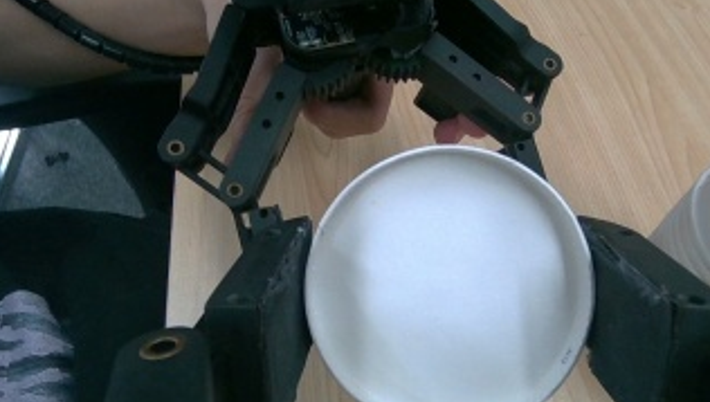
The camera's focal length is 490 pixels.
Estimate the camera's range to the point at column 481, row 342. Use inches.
About 3.3in.
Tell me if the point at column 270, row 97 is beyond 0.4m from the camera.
no
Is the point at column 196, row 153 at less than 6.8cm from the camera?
no
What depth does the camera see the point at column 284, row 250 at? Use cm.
Somewhere near 8.6cm.
